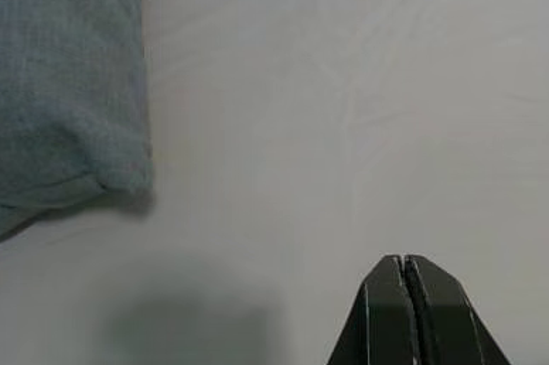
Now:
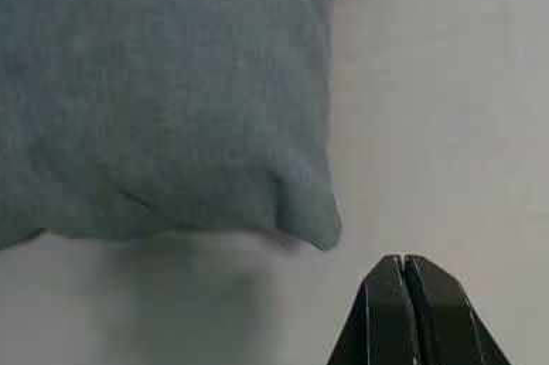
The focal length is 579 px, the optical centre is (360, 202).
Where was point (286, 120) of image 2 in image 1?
[71, 82]
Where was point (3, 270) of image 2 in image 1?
out of view
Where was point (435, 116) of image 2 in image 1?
[248, 62]
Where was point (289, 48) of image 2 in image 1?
[71, 19]
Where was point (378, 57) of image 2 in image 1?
[189, 20]
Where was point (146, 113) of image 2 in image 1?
out of view
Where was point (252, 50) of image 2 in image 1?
[25, 24]
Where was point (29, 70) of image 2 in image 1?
out of view
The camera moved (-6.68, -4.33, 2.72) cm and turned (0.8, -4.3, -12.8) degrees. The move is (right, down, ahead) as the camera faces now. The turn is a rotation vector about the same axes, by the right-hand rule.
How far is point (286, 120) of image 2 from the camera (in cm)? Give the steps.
In image 1: (71, 82)
Lens distortion: small
Corrected for the turn = (71, 82) rotated by (-0.8, 4.3, 12.8) degrees = (155, 40)
Disparity in x = 155 − 286 = -131 px
Pixels from centre = 155 − 360 = -205 px
Depth = (focal length × move right − pixels from centre × move ahead) / disparity = (579 × (-6.68) − (-205) × 2.72) / (-131) = (-3867.72 − (-557.6)) / (-131) = -3310.12 / (-131) = 25.3 cm
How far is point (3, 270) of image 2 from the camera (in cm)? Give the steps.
In image 1: out of view, so can't triangulate
Depth by eye ≈ 34.9 cm
